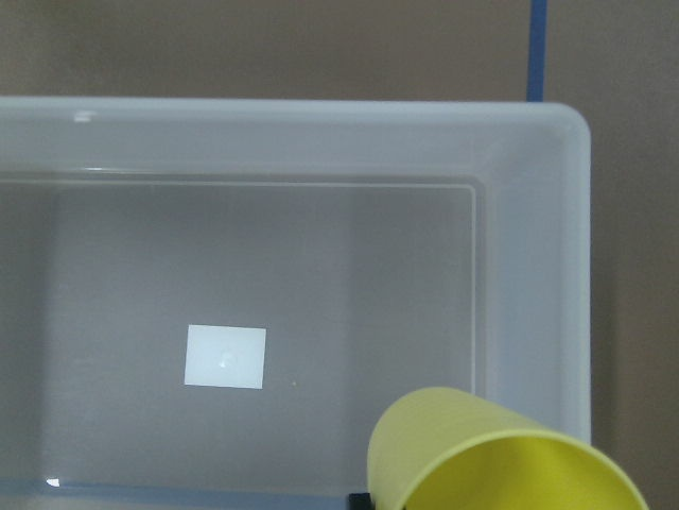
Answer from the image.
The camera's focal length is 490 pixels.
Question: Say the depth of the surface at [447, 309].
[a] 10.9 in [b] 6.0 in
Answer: a

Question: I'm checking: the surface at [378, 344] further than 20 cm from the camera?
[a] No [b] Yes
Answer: b

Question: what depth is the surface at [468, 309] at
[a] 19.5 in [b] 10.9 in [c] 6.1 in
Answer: b

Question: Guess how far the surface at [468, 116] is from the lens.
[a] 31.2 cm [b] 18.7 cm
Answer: b

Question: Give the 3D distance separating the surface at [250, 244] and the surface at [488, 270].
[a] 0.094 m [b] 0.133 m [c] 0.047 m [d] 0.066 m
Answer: b

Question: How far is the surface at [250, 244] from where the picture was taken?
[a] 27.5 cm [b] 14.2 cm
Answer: a

